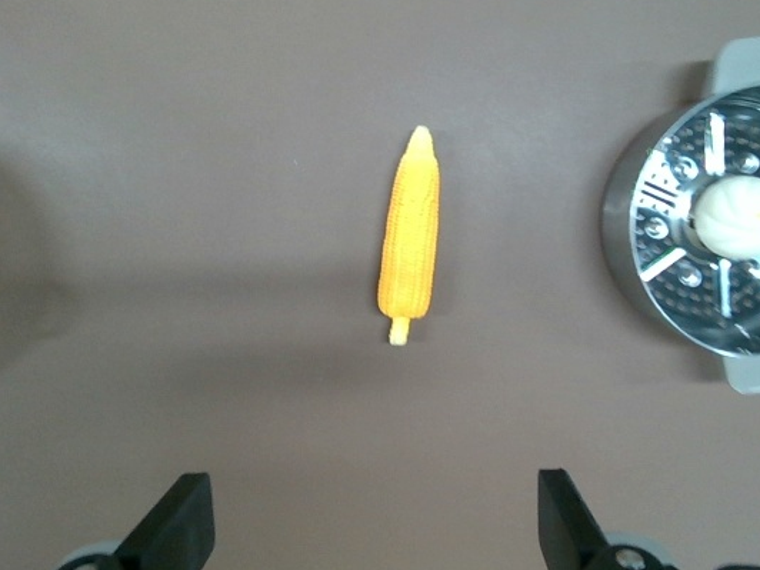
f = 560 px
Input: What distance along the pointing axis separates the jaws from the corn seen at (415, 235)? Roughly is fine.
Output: Roughly 35 cm ahead of the tips.
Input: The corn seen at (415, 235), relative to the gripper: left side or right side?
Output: Right.
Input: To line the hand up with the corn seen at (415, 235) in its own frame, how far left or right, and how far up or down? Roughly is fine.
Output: It's 2 cm to the right and 6 cm up.
